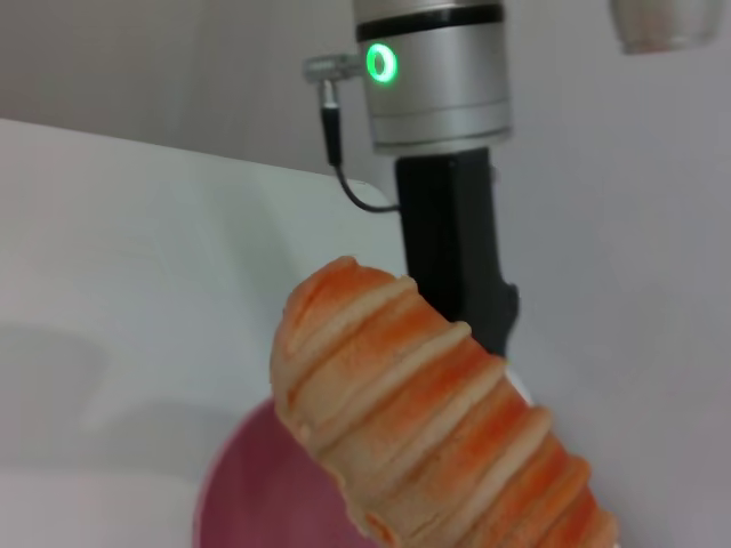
Work out how much farther the point at (601, 74) lies from the camera than the point at (86, 309) does. In inches, please. A rough figure will do.
Answer: 4 inches
depth of the point at (637, 485)
In inches, please. A rough figure will do.
Answer: 23 inches
Depth estimate for the point at (273, 79), please. In inches, please. A rough figure will do.
Answer: 45 inches
The point at (43, 212) — depth? In inches, please. A rough figure will do.
Answer: 24 inches
Distance of the point at (280, 523) from the lens? In inches, please. A rough figure will do.
Answer: 16 inches
Please tell me the depth of the point at (114, 34) as seen from the camera. In inches, please. A rough figure will do.
Answer: 49 inches
The point at (43, 212) to the point at (273, 79), how far? In inches, please. A rough figure will do.
Answer: 24 inches
